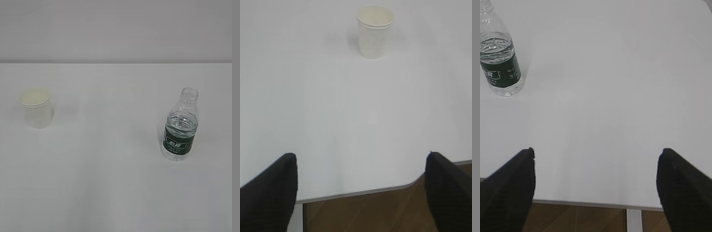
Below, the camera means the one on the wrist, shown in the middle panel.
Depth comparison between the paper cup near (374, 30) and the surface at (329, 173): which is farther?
the paper cup near (374, 30)
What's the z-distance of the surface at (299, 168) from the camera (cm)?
approximately 36.7 centimetres
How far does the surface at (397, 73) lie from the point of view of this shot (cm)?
approximately 49.0 centimetres
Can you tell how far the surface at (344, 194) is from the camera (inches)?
approximately 13.7 inches
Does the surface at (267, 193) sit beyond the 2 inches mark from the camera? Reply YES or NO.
YES
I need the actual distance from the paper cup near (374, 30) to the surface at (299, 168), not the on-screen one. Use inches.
approximately 11.1 inches
